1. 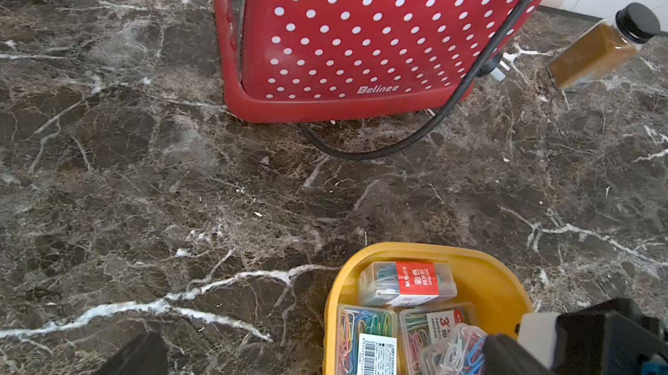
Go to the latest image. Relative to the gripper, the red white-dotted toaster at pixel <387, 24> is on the right.
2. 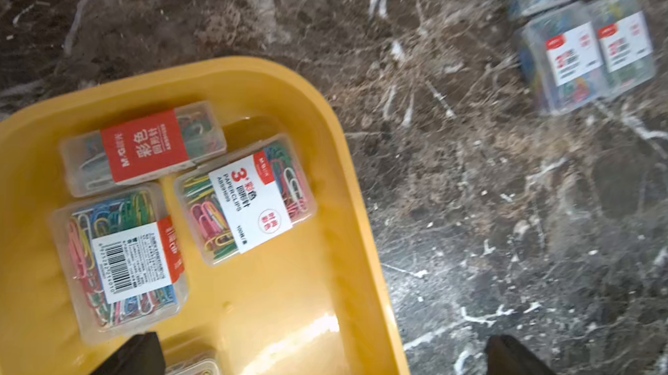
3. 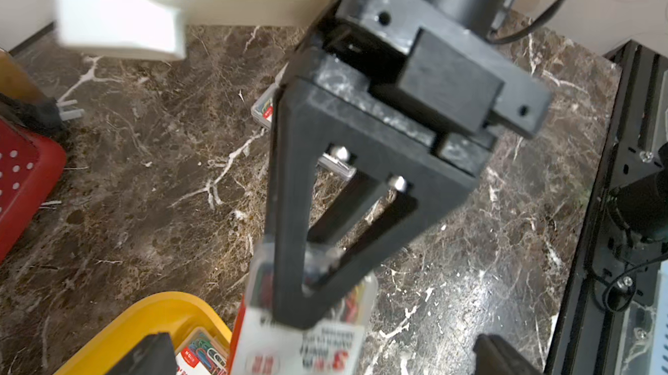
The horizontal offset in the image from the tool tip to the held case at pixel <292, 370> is 0.011 metres left.
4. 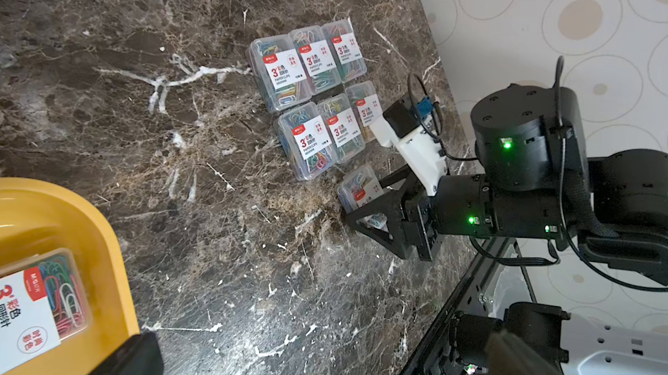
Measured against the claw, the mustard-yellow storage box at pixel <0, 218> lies left.
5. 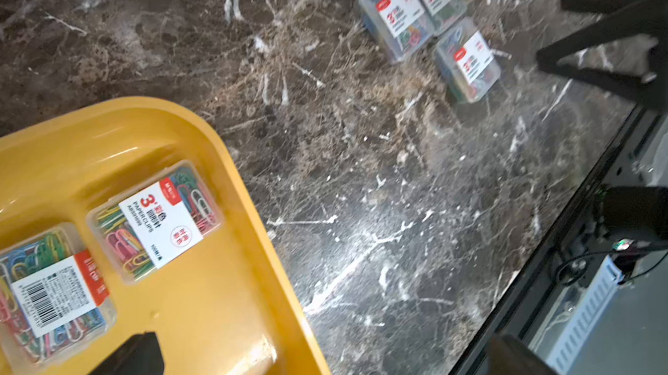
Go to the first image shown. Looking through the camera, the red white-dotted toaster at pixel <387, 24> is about 0.243 metres away.
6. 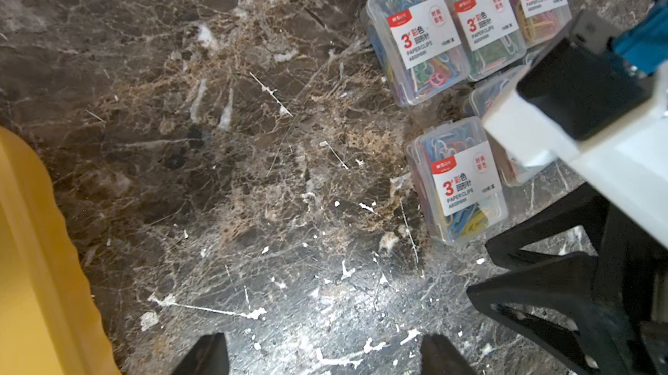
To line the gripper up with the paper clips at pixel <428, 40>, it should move 0.068 metres right and 0.054 metres up.
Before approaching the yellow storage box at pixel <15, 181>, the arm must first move 0.100 metres left and 0.032 metres up.
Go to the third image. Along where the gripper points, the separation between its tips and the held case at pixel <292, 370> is 0.021 metres.
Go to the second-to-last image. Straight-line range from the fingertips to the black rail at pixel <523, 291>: 0.376 metres.
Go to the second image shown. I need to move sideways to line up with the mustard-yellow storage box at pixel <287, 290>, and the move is 0.022 metres left.
